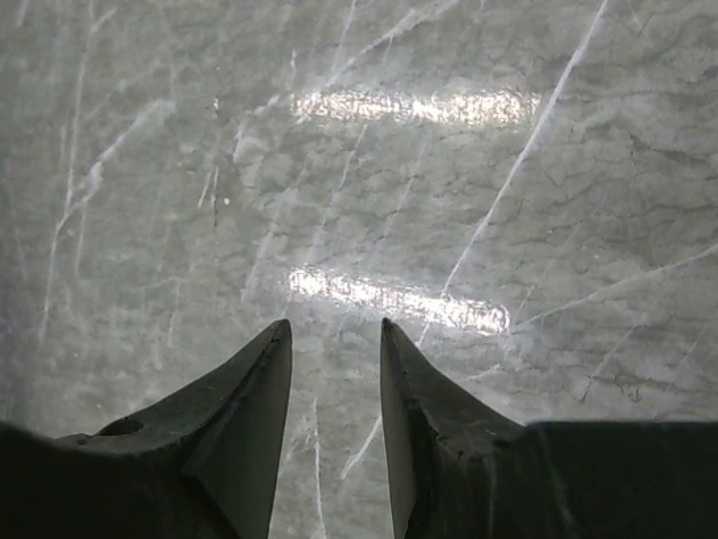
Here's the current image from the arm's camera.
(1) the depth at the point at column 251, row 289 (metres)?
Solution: about 0.309 m
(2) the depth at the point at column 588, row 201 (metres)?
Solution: about 0.214 m
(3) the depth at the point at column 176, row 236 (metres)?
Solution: about 0.332 m
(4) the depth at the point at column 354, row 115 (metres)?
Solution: about 0.258 m
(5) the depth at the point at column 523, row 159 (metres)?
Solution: about 0.224 m
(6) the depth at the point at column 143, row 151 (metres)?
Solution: about 0.333 m
